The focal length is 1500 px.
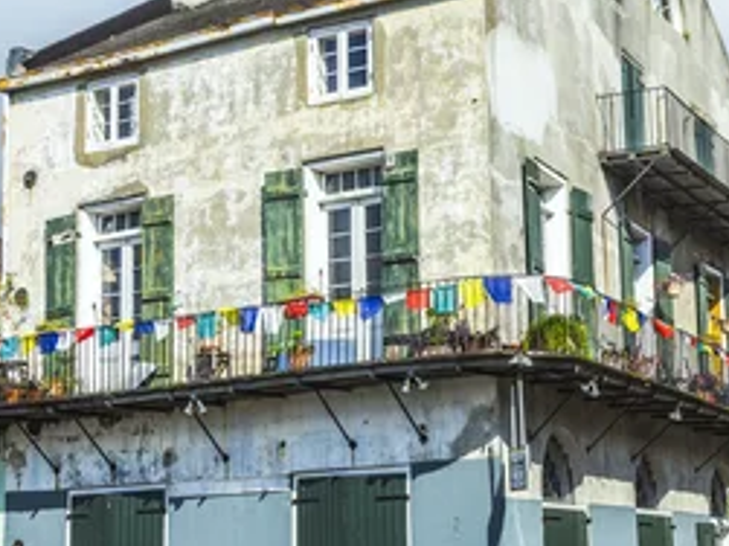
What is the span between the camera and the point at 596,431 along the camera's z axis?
1967cm

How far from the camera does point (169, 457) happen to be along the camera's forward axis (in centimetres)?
1995

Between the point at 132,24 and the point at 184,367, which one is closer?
the point at 184,367

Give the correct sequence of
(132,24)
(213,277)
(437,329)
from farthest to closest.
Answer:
(132,24) → (213,277) → (437,329)

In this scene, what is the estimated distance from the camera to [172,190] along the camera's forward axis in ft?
69.3

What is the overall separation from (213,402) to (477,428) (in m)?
3.72

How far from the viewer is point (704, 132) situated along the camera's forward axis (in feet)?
75.8

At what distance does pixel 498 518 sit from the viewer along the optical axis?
17.1 metres

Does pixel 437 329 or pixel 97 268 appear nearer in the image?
pixel 437 329

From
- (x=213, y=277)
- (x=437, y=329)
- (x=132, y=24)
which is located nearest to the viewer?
(x=437, y=329)

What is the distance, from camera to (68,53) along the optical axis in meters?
24.4

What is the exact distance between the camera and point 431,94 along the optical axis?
18754mm

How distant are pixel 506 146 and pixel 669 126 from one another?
5.12 metres

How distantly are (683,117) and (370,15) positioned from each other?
646 cm

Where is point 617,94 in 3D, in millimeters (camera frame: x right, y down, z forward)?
(3631, -2580, 21386)

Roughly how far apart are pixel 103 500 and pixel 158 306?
2.70 m

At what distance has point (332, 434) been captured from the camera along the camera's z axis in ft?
60.7

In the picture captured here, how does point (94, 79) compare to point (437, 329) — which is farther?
point (94, 79)

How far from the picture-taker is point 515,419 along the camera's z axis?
17.3 meters

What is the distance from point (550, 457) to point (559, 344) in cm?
192

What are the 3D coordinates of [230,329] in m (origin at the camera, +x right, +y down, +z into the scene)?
(-1.65, 0.71, 19.04)

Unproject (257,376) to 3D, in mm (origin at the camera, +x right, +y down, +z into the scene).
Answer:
(-1274, 1239, 18211)

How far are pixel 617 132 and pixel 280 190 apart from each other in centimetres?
520
